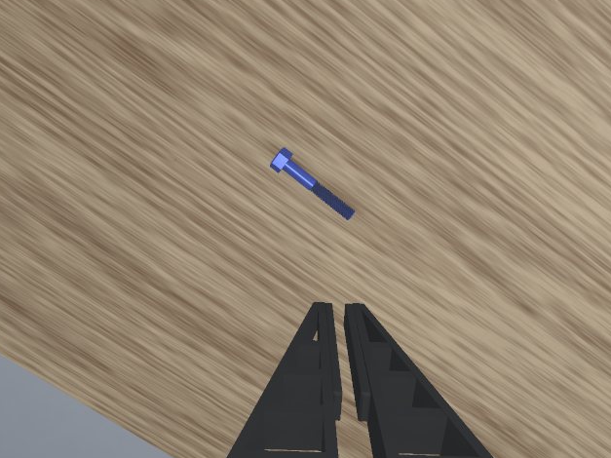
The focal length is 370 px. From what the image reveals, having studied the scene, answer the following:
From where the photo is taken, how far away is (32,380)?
3.496 feet

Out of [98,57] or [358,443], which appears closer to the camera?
[98,57]

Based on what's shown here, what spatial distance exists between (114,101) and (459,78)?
0.658 ft

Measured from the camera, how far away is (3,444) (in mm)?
1133

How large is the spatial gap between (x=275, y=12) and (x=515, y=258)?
20.4 centimetres

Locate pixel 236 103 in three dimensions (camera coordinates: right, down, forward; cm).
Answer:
(-4.1, -7.3, 21.7)

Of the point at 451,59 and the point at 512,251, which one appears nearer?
the point at 451,59

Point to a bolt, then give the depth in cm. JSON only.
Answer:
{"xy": [309, 182], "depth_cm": 21.7}

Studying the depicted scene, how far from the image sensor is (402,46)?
0.671 ft

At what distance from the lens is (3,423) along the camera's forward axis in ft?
3.647

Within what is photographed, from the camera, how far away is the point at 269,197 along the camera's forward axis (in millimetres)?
230

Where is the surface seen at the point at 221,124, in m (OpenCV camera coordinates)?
(-0.050, -0.062, 0.220)

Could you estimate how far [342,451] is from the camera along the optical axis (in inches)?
10.94

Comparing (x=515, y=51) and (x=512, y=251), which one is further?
(x=512, y=251)

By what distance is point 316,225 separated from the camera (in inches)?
9.20

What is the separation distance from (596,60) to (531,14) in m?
0.044

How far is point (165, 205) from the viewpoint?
23.5cm

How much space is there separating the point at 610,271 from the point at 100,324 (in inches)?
13.26
